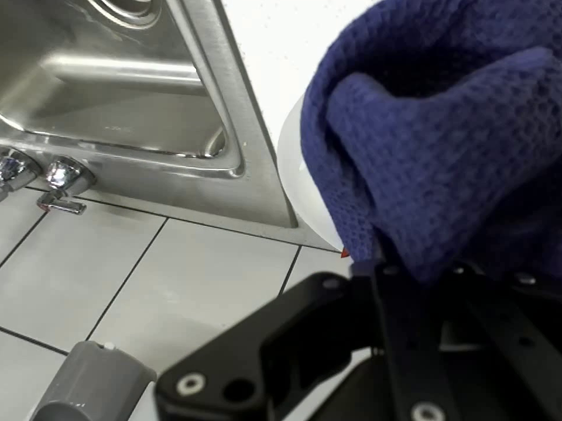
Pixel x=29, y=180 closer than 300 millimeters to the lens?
No.
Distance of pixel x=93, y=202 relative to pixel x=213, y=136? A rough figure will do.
273 millimeters.
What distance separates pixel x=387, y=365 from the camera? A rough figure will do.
82 millimeters.
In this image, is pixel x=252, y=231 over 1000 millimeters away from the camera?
No.
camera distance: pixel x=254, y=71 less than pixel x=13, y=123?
Yes.
